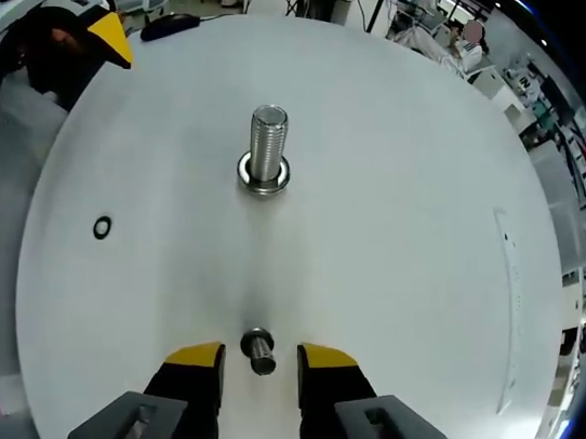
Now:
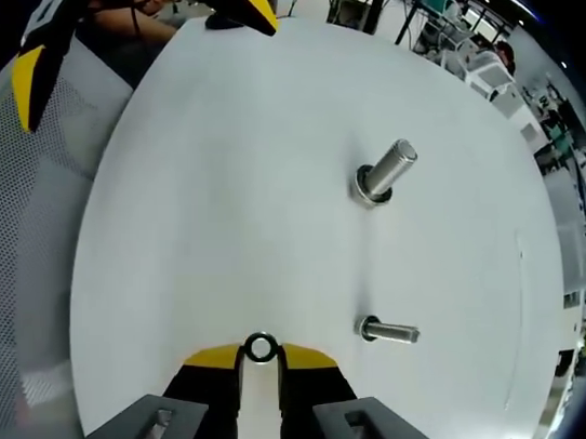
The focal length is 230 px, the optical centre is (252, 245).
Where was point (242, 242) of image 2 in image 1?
[124, 249]
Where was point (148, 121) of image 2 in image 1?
[71, 142]
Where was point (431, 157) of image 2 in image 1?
[369, 130]
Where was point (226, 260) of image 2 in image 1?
[111, 267]
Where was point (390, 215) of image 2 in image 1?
[297, 203]
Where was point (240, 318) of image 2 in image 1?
[123, 324]
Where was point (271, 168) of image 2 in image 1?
[158, 170]
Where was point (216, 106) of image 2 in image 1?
[124, 117]
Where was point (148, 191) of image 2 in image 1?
[62, 208]
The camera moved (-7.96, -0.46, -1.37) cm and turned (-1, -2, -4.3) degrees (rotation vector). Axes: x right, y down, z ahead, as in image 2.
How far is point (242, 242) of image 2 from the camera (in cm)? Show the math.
In image 1: (124, 249)
Lens distortion: too large to triangulate
Estimated depth ≈ 16.4 cm
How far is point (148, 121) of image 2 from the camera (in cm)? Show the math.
In image 1: (71, 142)
Lens distortion: too large to triangulate
Estimated depth ≈ 19.6 cm
